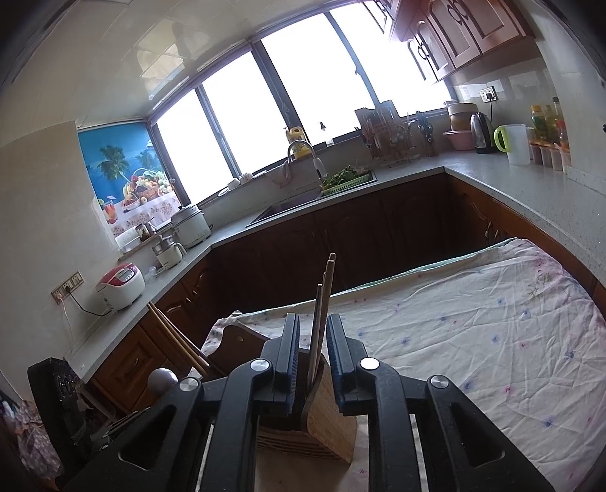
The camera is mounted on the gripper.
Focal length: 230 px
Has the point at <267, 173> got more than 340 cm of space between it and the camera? no
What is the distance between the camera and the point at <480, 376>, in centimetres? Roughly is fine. 20 cm
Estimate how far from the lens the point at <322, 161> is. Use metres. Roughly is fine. 1.52 m
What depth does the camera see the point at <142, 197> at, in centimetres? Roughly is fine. 163 cm
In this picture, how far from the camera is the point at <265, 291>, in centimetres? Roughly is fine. 151 cm
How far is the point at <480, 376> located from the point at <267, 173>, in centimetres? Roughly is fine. 176 cm
